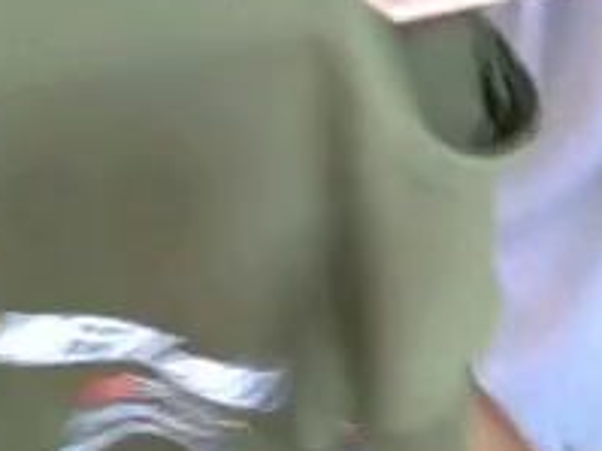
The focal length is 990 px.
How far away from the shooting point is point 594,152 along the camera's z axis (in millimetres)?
522

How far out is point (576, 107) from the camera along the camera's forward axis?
505 mm

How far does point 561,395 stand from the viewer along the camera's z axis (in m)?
0.764

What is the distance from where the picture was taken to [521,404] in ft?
2.684
